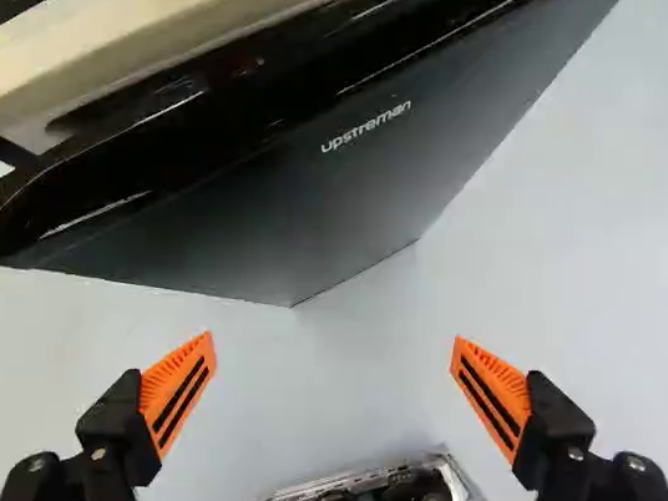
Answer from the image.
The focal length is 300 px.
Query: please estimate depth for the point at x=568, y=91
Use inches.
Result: About 41.2 inches.
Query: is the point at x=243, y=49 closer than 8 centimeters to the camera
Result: No.
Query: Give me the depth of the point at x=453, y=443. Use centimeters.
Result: About 80.9 centimeters.
